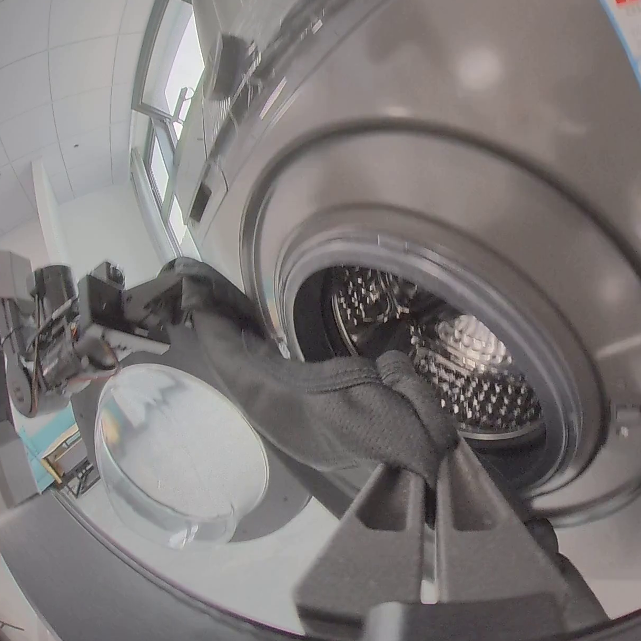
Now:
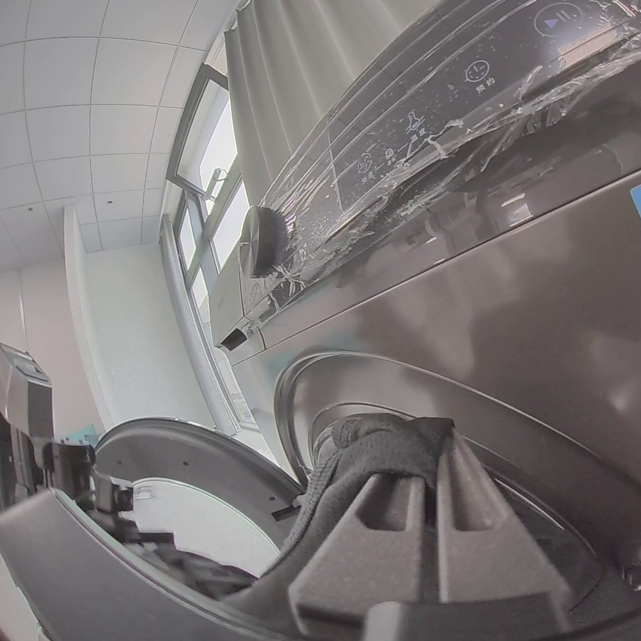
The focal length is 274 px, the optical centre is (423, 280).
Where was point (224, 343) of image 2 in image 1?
[191, 214]
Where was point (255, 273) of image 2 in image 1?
[215, 95]
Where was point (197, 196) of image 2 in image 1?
[165, 121]
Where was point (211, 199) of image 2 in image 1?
[179, 122]
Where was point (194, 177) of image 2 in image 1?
[160, 102]
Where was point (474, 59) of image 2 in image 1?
out of view
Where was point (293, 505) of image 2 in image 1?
[266, 372]
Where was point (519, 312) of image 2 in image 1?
[456, 20]
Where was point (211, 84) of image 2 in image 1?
[173, 0]
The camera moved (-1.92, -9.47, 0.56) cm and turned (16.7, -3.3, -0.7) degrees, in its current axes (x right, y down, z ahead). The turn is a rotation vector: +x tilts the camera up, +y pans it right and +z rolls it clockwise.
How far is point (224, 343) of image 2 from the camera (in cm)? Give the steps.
Match in image 1: (191, 214)
Lens distortion: too large to triangulate
Estimated depth: about 34.5 cm
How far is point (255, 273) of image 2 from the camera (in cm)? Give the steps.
Match in image 1: (215, 95)
Lens distortion: too large to triangulate
Estimated depth: about 19.9 cm
